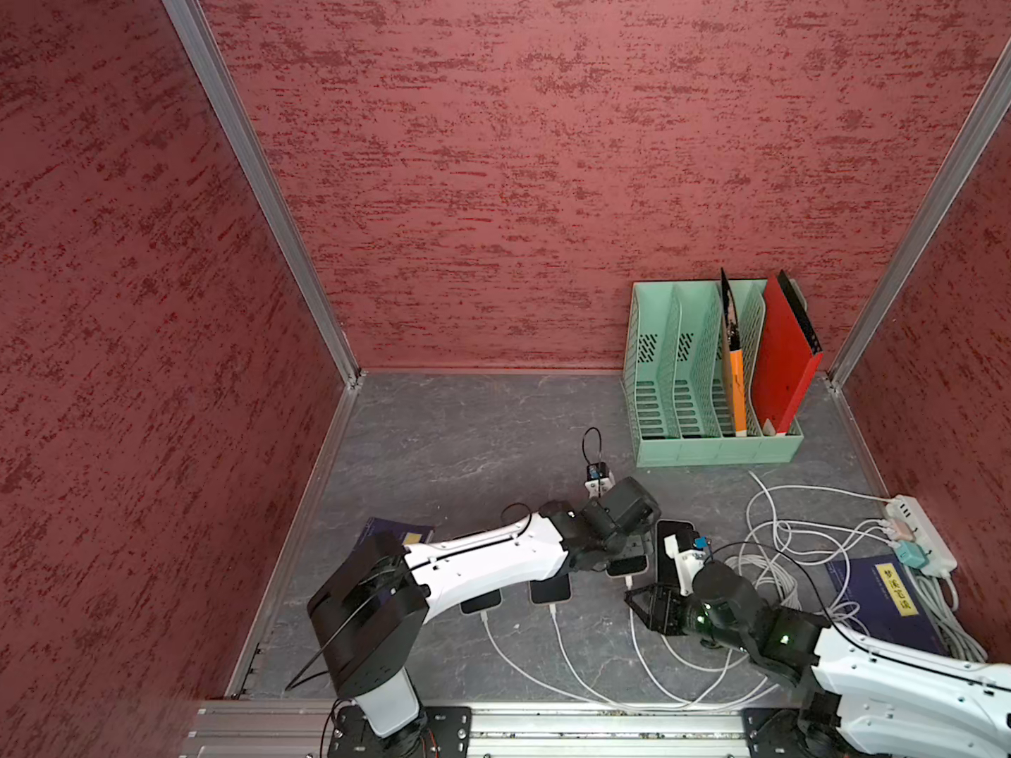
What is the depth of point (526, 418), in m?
1.150
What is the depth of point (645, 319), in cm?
105.9
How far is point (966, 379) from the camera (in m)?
0.880
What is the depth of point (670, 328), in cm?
108.4
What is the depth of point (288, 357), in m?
1.014
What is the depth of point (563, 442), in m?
1.107
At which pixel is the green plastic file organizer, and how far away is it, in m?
(678, 407), 1.156 m
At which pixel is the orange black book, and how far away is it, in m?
(734, 365), 0.864 m
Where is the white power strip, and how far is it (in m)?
(939, 560), 0.901 m
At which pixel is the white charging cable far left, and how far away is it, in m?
(503, 656), 0.827 m
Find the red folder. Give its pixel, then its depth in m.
(791, 367), 0.866 m
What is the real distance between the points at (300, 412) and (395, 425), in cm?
18.8
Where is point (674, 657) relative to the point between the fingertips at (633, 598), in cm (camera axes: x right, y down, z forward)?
6.7, 9.9, 1.4
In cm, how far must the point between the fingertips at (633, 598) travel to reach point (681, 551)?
12.1
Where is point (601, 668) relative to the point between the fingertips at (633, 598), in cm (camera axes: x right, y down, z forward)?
-5.1, 11.6, 1.1
